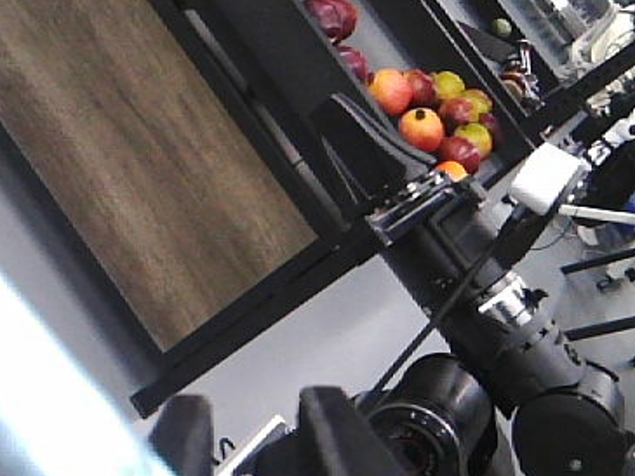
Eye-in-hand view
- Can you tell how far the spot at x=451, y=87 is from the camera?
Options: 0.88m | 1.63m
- 1.63m
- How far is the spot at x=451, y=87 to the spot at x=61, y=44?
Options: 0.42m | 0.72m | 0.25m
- 0.72m
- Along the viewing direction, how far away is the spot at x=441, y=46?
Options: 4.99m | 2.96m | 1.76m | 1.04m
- 1.76m
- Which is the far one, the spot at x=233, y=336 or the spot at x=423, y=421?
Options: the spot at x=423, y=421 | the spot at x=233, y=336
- the spot at x=233, y=336
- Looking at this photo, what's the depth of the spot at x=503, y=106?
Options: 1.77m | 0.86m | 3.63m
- 1.77m
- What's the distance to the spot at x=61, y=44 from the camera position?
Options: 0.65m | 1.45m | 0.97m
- 1.45m
